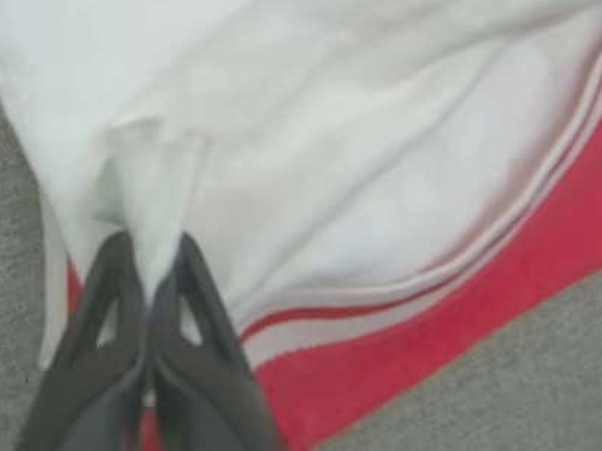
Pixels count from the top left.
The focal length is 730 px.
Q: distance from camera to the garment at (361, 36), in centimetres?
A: 13.4 cm
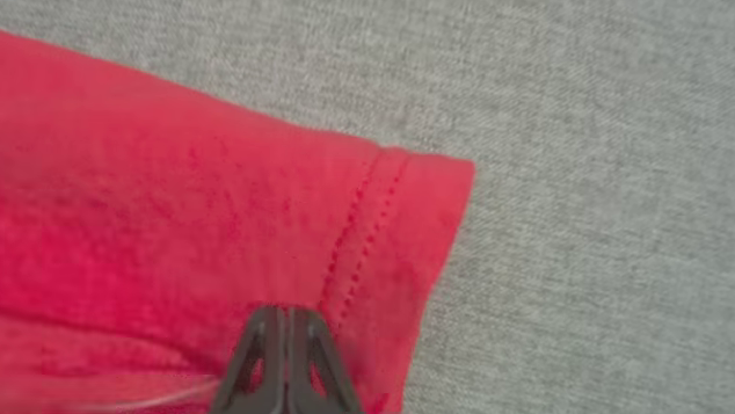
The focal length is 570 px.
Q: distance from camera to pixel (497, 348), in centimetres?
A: 12.7 cm
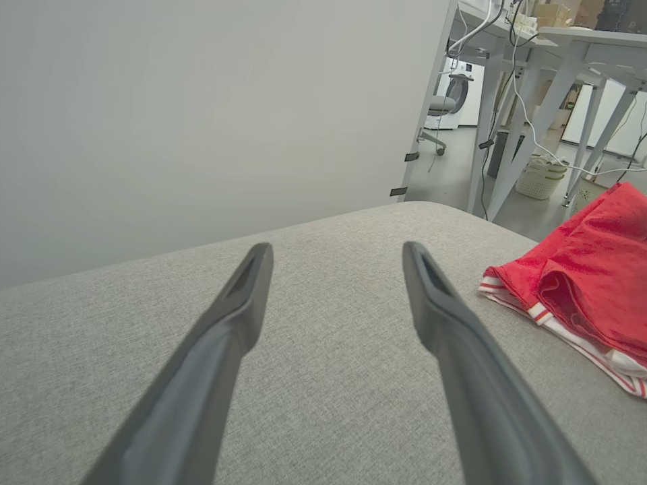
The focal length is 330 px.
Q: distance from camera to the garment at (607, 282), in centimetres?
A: 32.0 cm
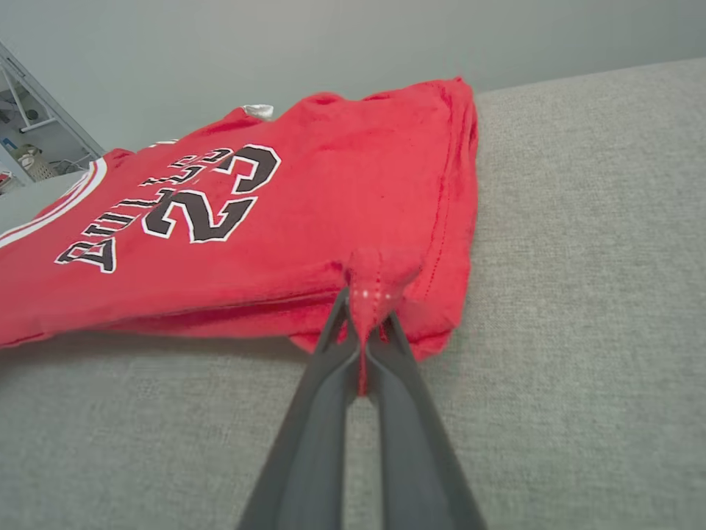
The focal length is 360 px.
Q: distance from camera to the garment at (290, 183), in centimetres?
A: 23.1 cm
